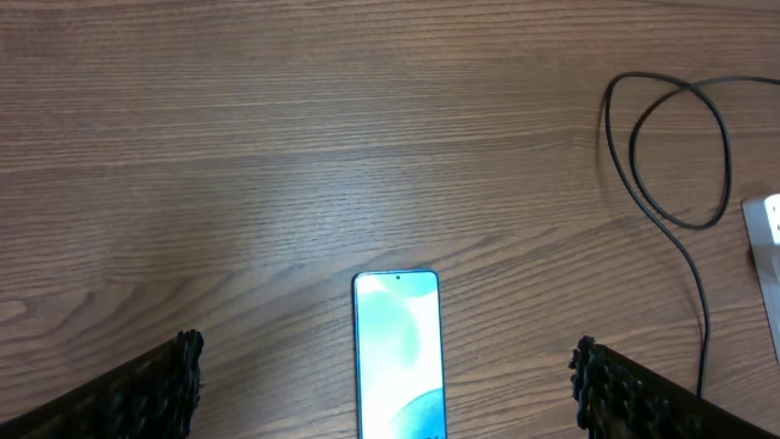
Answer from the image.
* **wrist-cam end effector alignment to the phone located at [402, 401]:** Right 1.0 centimetres and down 20.7 centimetres.
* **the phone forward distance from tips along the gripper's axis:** 15.7 centimetres.
